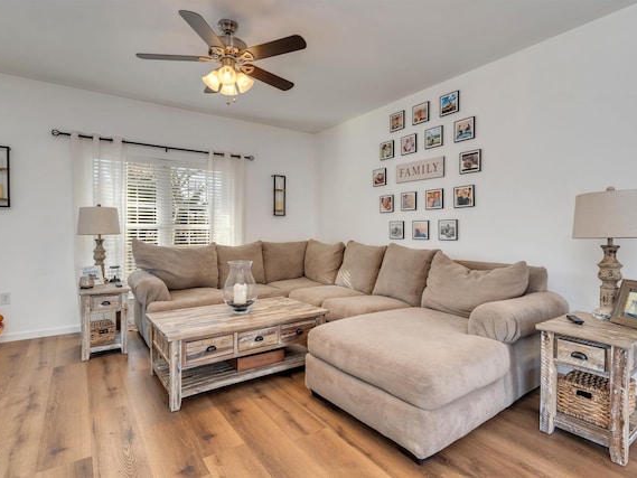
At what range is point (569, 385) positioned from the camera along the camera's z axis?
1.88 m

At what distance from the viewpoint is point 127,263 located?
3630 mm

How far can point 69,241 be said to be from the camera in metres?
3.37

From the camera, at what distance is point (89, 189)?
11.2 feet

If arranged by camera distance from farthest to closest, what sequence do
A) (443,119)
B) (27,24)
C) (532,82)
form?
(443,119) > (532,82) > (27,24)

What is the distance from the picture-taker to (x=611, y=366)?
5.47ft

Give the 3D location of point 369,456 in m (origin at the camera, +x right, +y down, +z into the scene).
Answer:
(0.25, 1.04, 1.65)

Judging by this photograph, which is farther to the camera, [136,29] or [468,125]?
[468,125]

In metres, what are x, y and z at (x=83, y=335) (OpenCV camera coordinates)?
(-1.93, 0.79, 2.73)

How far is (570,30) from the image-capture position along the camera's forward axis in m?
2.49

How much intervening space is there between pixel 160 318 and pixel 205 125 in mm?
2658

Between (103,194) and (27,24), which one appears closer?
(27,24)

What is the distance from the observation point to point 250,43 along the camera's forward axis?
2583mm

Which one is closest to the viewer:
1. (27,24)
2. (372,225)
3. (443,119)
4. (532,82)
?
(27,24)

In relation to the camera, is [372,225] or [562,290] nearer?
[562,290]

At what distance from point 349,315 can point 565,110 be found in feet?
7.15

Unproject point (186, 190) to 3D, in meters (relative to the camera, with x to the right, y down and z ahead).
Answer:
(-1.57, -0.57, 4.01)

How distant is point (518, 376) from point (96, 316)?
3.37 m

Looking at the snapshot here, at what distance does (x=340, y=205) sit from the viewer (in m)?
4.60

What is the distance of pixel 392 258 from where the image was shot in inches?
127

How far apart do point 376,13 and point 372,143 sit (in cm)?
191

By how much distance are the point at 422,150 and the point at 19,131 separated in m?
3.90

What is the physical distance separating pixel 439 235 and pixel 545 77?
150 centimetres
